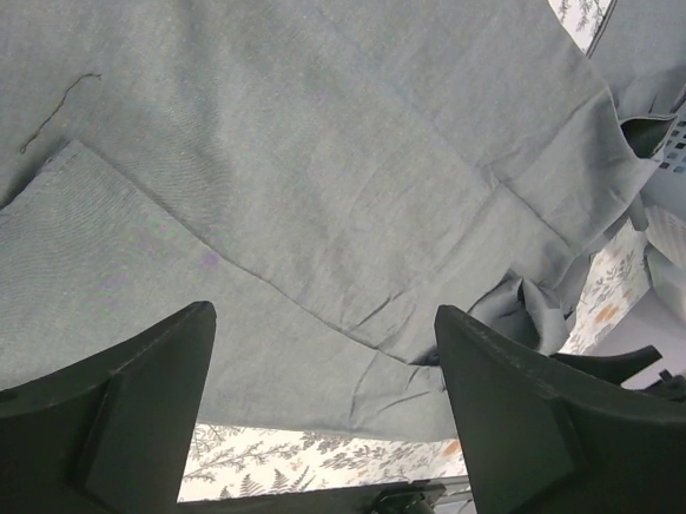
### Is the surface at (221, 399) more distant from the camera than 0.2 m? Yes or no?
Yes

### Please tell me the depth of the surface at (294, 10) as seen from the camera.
About 0.189 m

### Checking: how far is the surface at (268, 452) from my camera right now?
About 0.376 m

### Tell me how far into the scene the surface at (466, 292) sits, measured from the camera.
About 0.414 m

